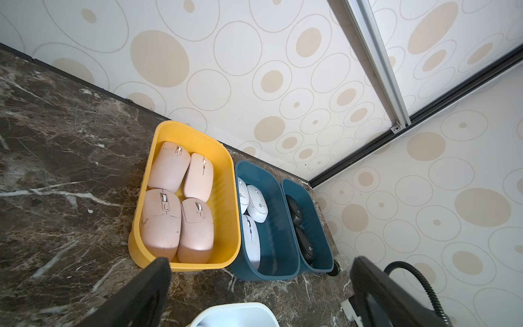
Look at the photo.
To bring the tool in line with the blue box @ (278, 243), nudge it right.
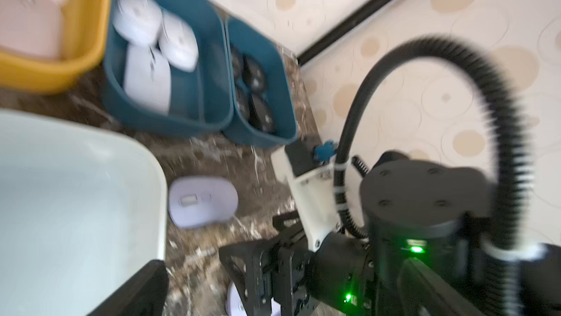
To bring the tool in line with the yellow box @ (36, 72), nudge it left.
